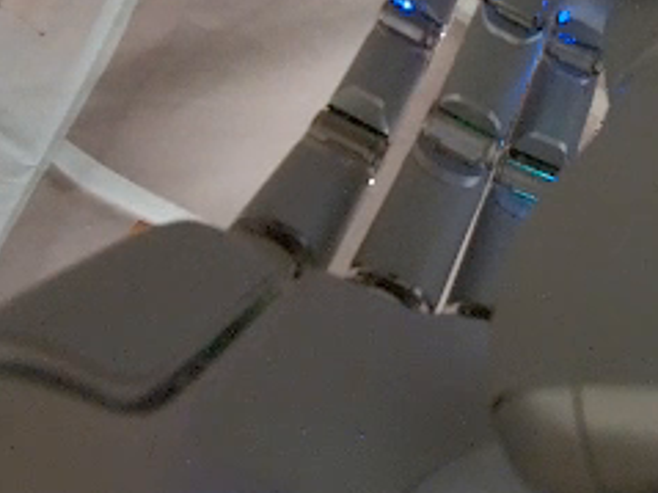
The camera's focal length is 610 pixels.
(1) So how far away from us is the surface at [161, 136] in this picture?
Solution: Around 42.2 cm.
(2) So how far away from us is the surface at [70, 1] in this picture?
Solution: Around 42.8 cm.
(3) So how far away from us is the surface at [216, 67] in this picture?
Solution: Around 41.0 cm.
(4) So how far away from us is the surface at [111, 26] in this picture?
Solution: Around 42.3 cm.
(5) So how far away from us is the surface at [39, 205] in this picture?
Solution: Around 44.4 cm.
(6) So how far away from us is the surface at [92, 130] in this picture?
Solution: Around 43.2 cm.
